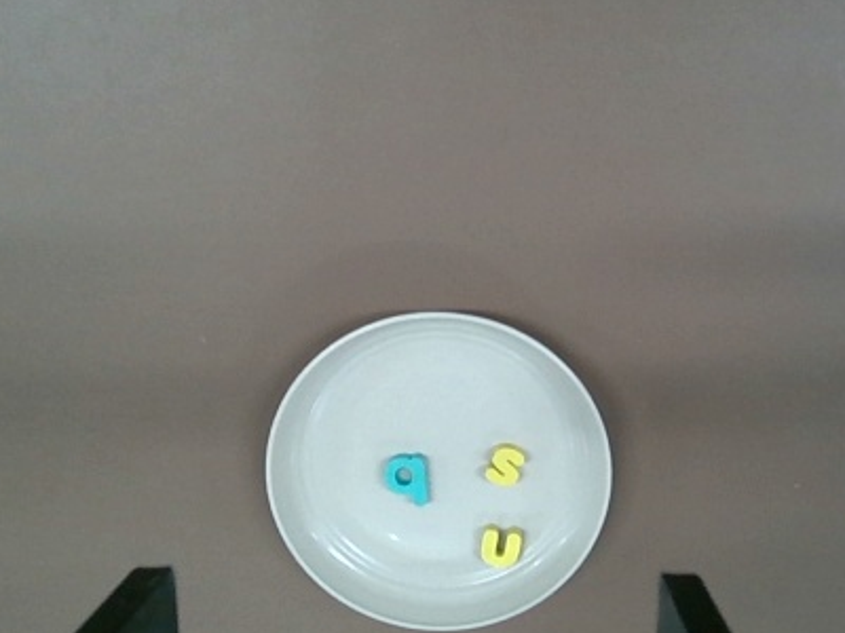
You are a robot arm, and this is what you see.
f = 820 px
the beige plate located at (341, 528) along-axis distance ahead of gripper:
0.318 metres
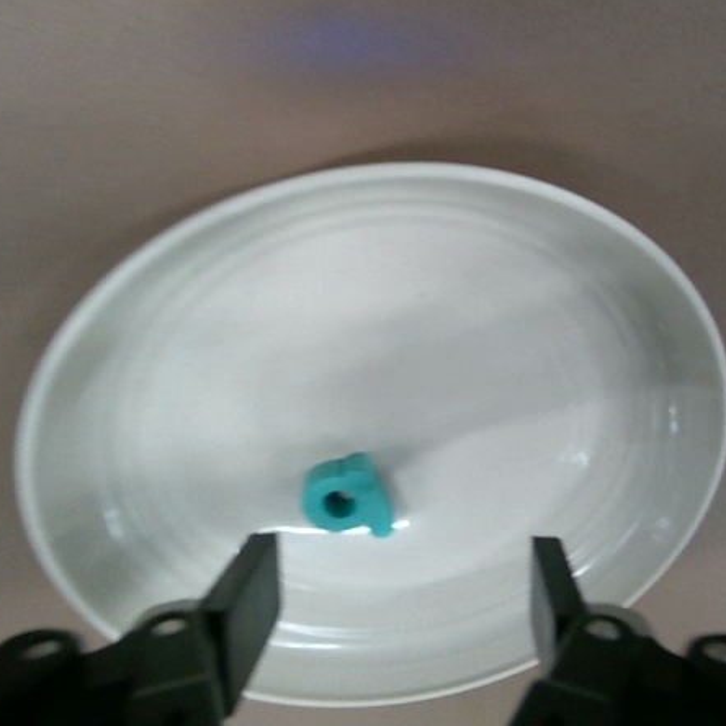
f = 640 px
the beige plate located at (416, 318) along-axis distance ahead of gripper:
0.021 metres
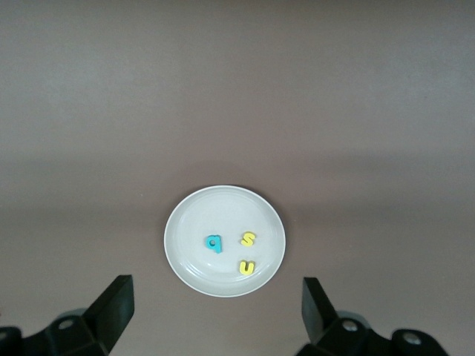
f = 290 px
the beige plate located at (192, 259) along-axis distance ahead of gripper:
0.319 metres
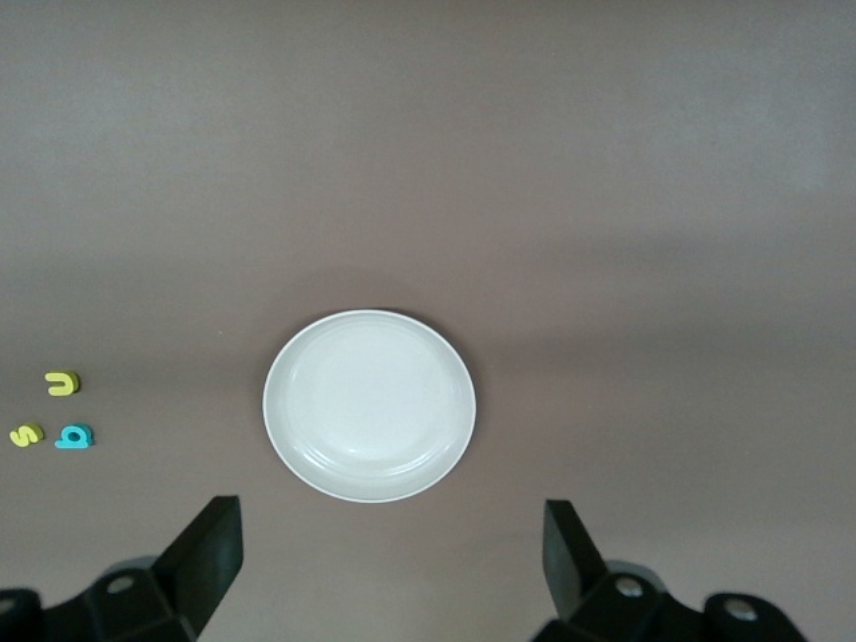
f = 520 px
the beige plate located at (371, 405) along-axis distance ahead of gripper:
0.336 metres
